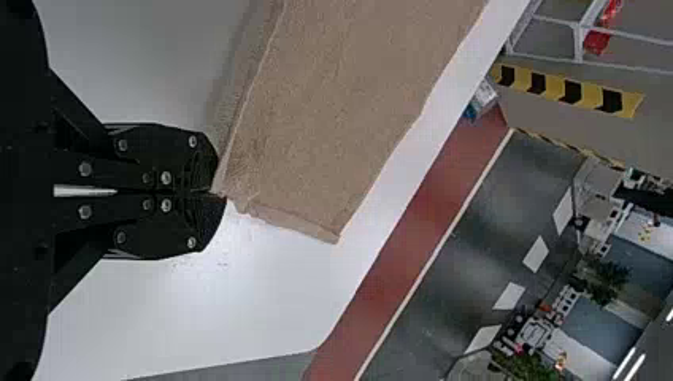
From the viewpoint of this photo, the surface at (464, 291) is 13.5 feet away.
From the look of it, the surface at (505, 154) is 10.0 feet from the camera.
distance from the surface at (462, 202) to the surface at (505, 154) is roughly 2.1 feet
The estimated depth of the surface at (383, 334) from the camera is 9.7 feet.
Looking through the camera, the surface at (453, 308) is about 13.5 feet away.
Along the camera's viewing axis, the surface at (462, 202) is 9.4 feet out.
